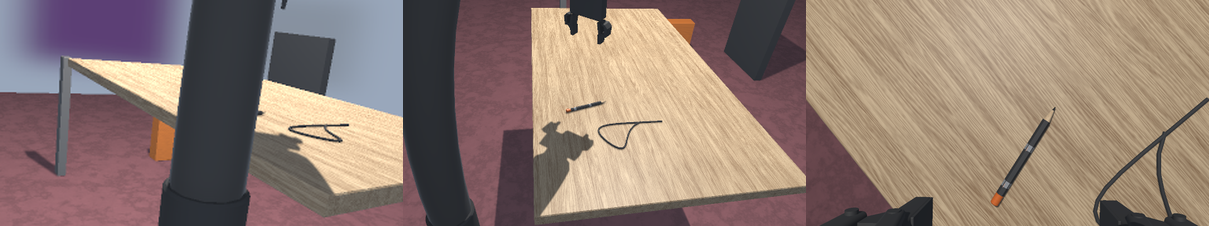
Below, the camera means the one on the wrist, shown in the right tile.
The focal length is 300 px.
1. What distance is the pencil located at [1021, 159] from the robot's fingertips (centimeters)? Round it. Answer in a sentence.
The separation between the fingertips and the pencil located at [1021, 159] measures 22 centimeters.
